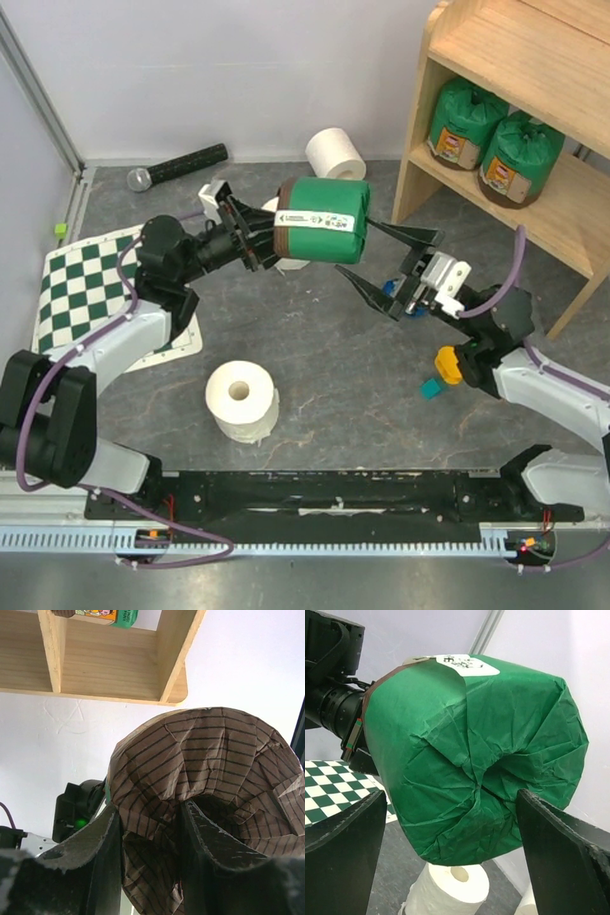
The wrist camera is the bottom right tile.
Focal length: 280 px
(1) Sideways adjustment for the roll at [471, 750]? Use cm.
Solution: Right 0.9 centimetres
